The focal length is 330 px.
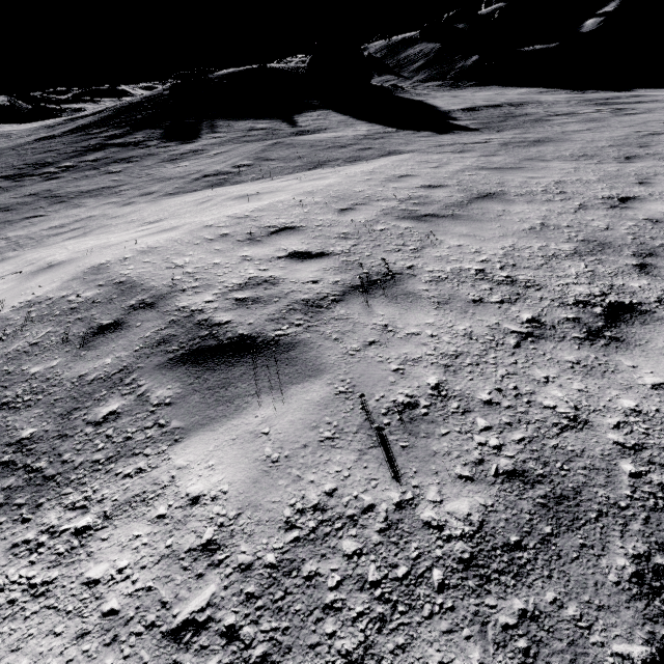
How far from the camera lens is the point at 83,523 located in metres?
1.80

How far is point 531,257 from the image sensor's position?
408 centimetres

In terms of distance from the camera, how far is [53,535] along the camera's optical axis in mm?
1779

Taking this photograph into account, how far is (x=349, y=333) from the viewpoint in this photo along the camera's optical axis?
282 centimetres

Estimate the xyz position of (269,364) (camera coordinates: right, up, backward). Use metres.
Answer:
(-0.49, -0.25, -2.58)

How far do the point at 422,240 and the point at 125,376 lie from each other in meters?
3.88

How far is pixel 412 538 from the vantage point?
1.57m

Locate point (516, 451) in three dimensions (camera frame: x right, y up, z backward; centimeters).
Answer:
(105, -68, -190)

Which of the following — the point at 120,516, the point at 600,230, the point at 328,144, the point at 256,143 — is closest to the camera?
the point at 120,516

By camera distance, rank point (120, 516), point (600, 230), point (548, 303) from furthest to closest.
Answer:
1. point (600, 230)
2. point (548, 303)
3. point (120, 516)

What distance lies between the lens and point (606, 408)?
214 centimetres

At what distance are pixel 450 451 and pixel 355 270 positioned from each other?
7.98 feet

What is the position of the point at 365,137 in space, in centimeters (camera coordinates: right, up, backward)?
(139, 802, -1368)

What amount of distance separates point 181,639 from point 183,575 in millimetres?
224

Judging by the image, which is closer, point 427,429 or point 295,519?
point 295,519

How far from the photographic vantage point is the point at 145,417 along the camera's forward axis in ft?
7.78

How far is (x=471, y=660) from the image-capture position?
125 centimetres

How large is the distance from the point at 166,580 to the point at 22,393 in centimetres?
225

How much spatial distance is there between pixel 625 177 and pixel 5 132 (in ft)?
167

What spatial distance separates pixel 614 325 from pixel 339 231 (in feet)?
11.2

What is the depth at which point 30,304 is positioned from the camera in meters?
3.69

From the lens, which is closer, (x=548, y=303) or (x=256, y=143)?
(x=548, y=303)

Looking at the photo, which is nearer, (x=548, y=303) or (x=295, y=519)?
(x=295, y=519)
